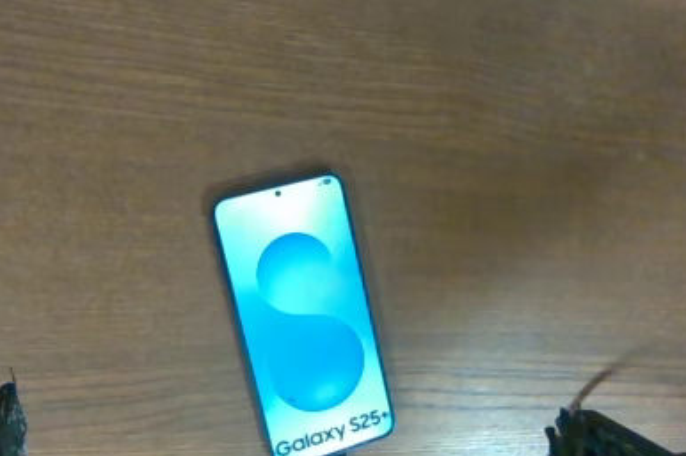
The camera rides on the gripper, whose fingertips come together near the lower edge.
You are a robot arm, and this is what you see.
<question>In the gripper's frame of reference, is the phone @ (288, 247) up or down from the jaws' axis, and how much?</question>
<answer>7.4 centimetres down</answer>
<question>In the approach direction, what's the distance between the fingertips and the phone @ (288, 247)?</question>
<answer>Approx. 21.0 centimetres</answer>
